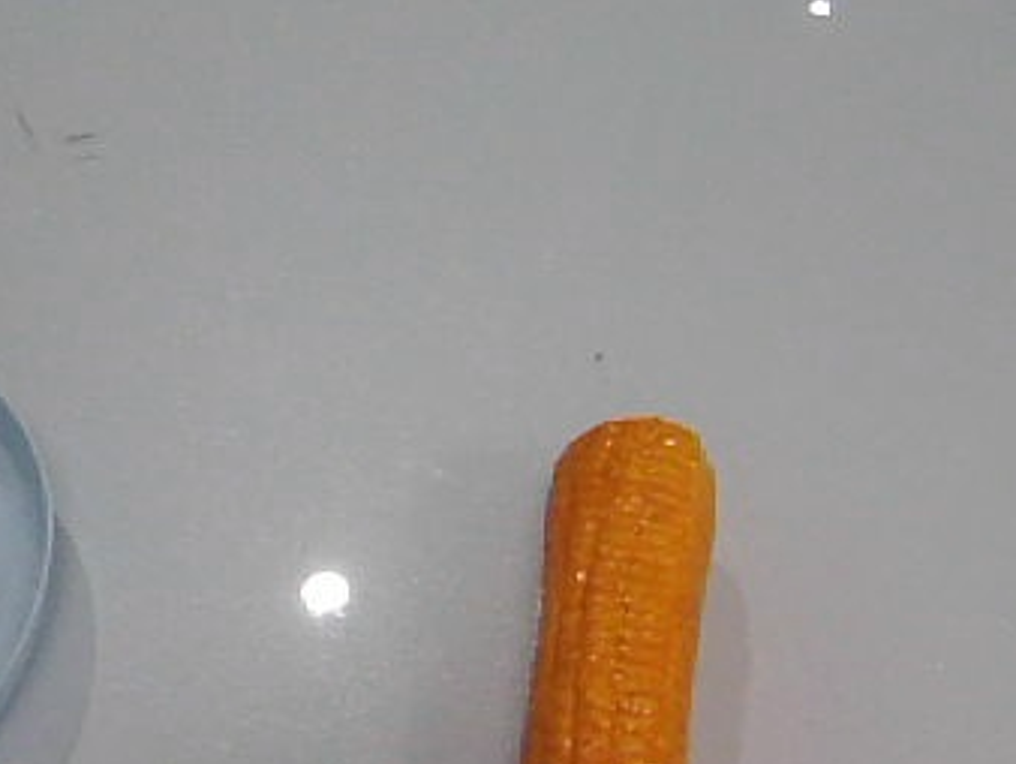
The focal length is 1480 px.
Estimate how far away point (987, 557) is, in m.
0.408
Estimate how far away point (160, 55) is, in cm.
52.6
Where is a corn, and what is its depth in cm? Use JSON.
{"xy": [632, 500], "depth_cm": 36.6}
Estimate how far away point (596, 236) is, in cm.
47.5
